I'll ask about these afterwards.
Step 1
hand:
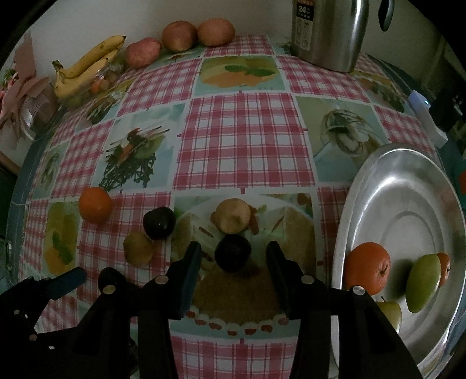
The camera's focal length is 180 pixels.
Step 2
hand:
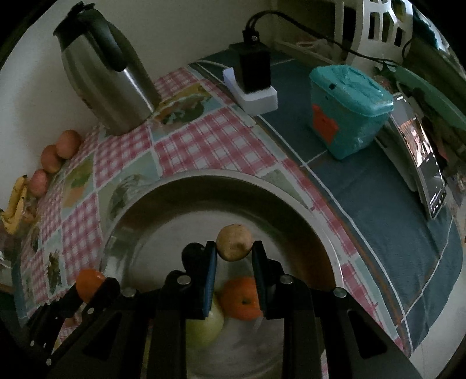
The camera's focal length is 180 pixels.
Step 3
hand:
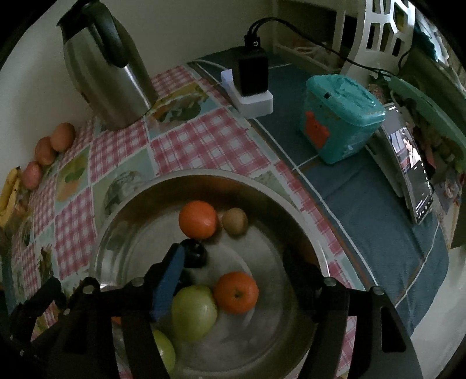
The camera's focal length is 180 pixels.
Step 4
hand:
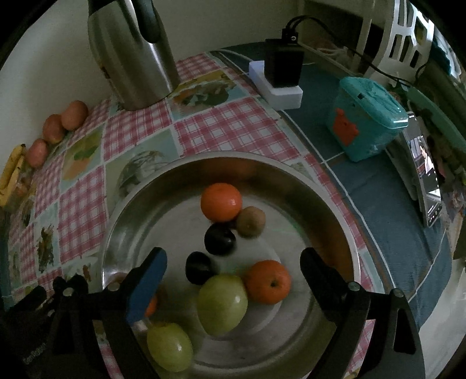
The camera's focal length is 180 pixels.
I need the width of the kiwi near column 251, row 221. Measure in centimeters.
It's about 2.6 cm across.
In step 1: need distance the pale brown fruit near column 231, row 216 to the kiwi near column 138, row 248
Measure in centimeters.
It's about 7.5 cm.
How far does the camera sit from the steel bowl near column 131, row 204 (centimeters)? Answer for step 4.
Its depth is about 15.6 cm.
